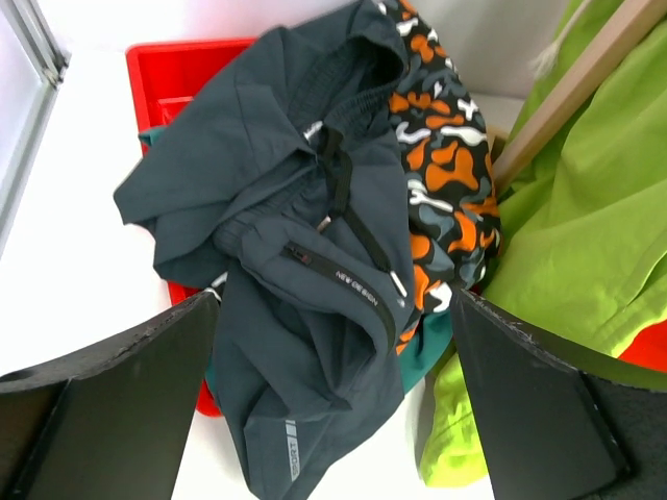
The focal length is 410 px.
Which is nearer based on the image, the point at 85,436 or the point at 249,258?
the point at 85,436

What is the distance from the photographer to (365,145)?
15.97 inches

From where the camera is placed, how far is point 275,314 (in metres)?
0.319

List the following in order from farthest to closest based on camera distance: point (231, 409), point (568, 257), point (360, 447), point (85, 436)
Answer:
point (360, 447), point (231, 409), point (568, 257), point (85, 436)

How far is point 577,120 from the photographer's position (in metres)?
0.359

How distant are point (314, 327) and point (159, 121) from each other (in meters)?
0.367

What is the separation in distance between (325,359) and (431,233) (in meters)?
0.126

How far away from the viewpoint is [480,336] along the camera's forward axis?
11.8 cm

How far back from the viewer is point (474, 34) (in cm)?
57.4

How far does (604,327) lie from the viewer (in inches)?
9.91

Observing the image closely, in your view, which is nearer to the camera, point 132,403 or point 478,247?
point 132,403

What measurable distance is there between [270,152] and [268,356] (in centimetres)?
17.8

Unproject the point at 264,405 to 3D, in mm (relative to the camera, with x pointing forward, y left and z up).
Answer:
(304, 51, -118)

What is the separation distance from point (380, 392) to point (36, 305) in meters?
0.344

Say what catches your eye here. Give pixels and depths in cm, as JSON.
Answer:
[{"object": "navy shorts", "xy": [301, 260], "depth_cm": 29.5}]

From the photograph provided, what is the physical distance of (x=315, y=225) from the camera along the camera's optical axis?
32.8 cm

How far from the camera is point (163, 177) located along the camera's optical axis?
0.364 meters

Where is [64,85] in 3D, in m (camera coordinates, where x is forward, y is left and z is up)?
(0.530, 0.353, 0.215)
